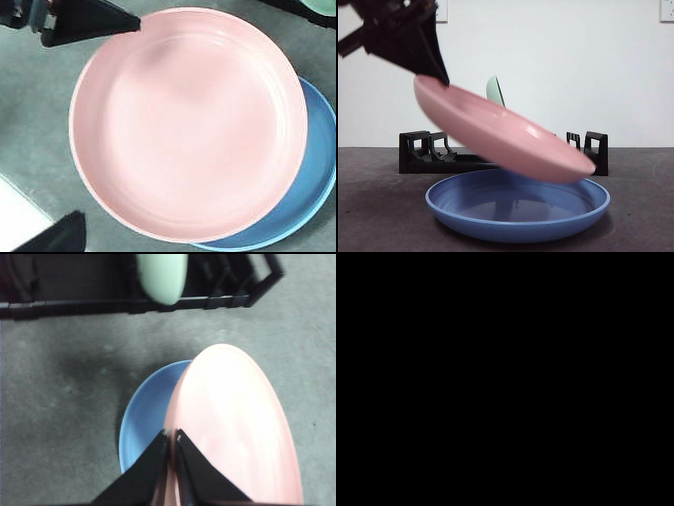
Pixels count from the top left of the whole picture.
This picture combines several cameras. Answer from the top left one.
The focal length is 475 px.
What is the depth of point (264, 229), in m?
0.42
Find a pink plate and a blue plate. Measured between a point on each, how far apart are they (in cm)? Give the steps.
Pink plate: pixel (187, 118), depth ≈ 42.3 cm
Blue plate: pixel (322, 160), depth ≈ 44.0 cm
Gap across the image ≈ 13.0 cm
Depth gap = 44.0 - 42.3 = 1.7 cm
Total distance = √(gap across the image² + depth gap²) = √(13.0² + 1.7²) = 13.1 cm
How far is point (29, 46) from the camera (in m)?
0.67
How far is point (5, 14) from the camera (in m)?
0.35
